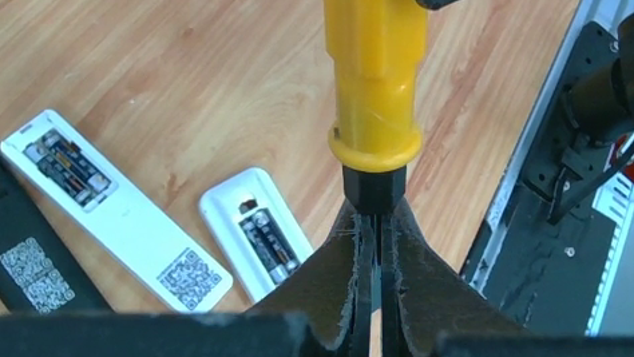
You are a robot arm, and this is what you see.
A grasp on the printed QR label near x=189, y=278 requires a jaw opening of about 2.7 cm.
The camera sees the printed QR label near x=189, y=278 at a depth of 33.5 cm.
